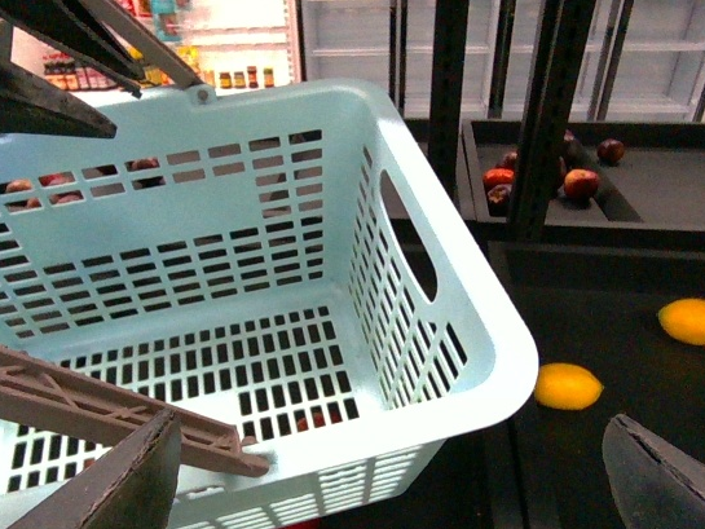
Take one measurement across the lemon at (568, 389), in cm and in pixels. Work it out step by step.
Physical span ≈ 5.5 cm
Endpoints: (568, 364), (568, 409)
Apparent span = 409 - 364 = 45 px
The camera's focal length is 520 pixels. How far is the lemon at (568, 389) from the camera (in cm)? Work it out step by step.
Depth = focal length · physical span / apparent span = 520 · 5.5 / 45 = 63.6 cm
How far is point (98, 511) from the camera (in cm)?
7.2
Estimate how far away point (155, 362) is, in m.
0.471
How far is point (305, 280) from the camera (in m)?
0.502
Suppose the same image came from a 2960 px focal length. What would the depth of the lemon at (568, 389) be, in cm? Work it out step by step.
Depth = focal length · physical span / apparent span = 2960 · 5.5 / 45 = 361.8 cm
